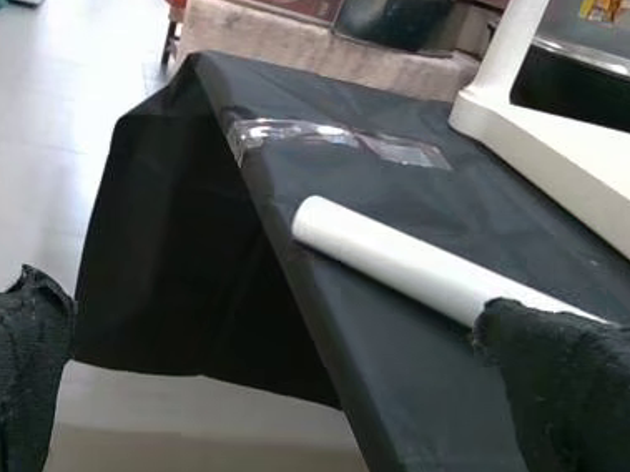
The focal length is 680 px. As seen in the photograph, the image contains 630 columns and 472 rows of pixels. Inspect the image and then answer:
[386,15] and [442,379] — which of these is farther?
[386,15]

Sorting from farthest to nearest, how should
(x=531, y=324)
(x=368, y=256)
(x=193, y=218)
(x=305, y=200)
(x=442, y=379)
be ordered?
1. (x=193, y=218)
2. (x=305, y=200)
3. (x=368, y=256)
4. (x=442, y=379)
5. (x=531, y=324)

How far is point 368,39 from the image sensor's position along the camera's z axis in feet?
3.668

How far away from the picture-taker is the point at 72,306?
0.101 metres

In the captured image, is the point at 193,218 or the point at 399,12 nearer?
the point at 193,218

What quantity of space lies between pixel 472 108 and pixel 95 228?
0.478 metres

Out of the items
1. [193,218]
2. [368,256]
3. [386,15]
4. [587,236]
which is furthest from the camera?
[386,15]

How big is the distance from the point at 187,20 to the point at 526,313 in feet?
3.348

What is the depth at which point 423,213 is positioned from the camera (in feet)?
1.534

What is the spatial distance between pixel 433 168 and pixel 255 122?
0.492ft

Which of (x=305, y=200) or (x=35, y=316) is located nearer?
(x=35, y=316)

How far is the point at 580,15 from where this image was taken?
998 millimetres

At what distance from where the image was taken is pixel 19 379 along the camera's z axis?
0.077 meters

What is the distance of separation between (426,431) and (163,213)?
557mm

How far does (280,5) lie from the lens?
1.089 metres

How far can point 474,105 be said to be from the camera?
70.9 cm

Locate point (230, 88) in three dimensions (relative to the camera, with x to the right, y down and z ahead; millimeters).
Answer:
(-78, -134, 609)

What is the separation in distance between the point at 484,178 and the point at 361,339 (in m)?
0.308

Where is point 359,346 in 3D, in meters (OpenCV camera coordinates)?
(0.020, 0.050, 0.309)

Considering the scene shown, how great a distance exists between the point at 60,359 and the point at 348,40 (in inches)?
42.17

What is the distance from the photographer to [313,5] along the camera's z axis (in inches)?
43.26

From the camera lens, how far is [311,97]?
66.3 cm

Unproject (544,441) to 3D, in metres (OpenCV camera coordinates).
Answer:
(0.028, 0.026, 0.088)
